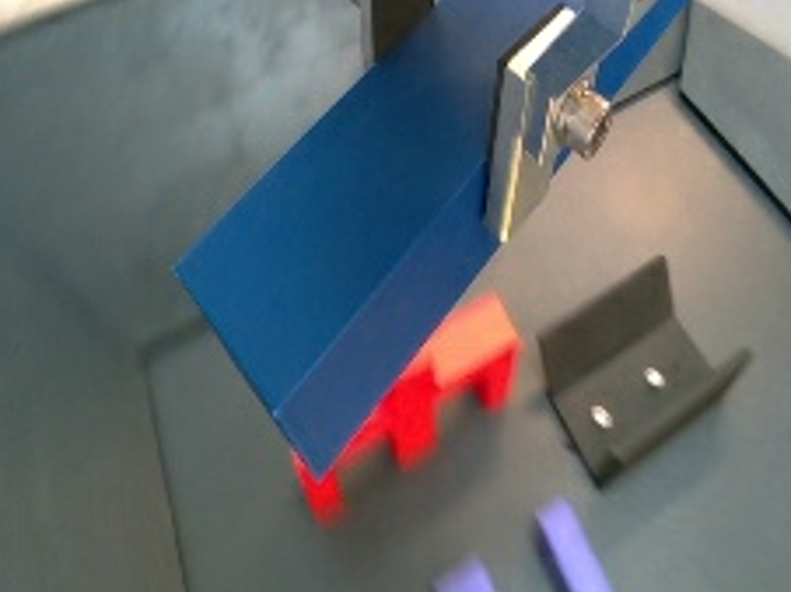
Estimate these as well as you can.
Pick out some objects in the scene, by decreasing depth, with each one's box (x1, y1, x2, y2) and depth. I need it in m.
- black metal bracket: [539, 256, 752, 487], 0.419 m
- red plastic block: [294, 294, 522, 522], 0.366 m

